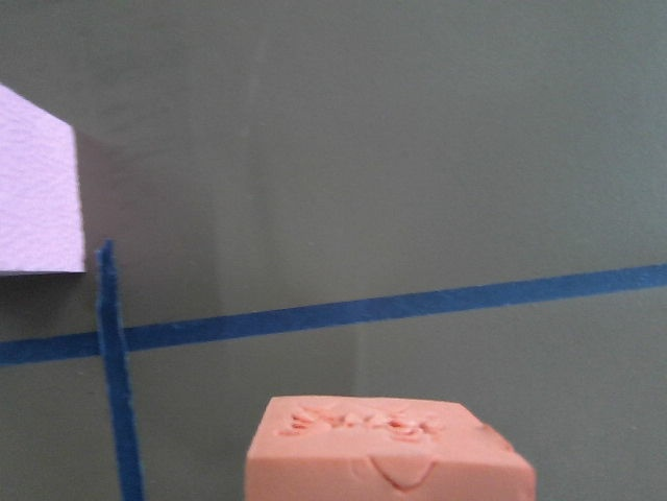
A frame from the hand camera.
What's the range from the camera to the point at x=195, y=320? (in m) Roughly 0.203 metres
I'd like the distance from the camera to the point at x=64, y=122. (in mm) Roughly 195 millimetres
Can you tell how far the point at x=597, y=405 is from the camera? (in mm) Roughly 214 millimetres
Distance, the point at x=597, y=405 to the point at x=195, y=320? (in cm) Roughly 17.9 centimetres
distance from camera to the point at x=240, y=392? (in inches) Roughly 8.0 inches
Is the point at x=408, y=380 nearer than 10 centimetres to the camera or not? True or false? False
